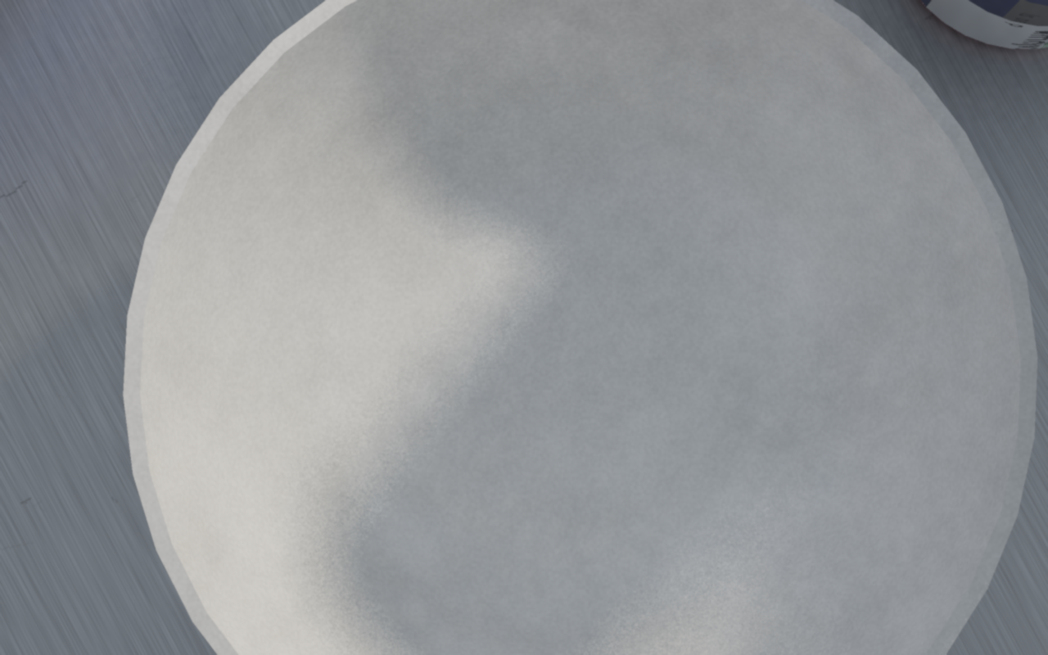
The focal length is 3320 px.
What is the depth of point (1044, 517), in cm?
64.3
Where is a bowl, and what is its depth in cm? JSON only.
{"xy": [580, 340], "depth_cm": 64.0}
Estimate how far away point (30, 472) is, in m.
0.643
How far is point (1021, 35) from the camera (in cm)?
62.3
